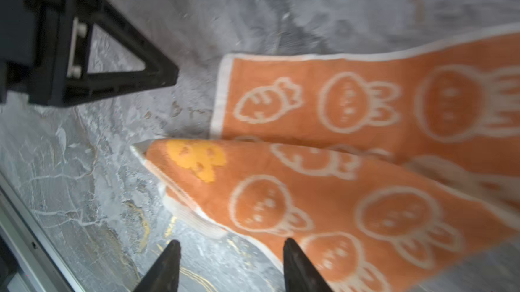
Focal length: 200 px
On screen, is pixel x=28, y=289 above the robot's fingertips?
No.
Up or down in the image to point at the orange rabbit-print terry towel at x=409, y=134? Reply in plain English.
Needs to go up.
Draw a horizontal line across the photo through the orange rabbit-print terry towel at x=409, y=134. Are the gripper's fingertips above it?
No.
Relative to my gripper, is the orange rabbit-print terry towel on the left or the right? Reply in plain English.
For the orange rabbit-print terry towel, it's right.
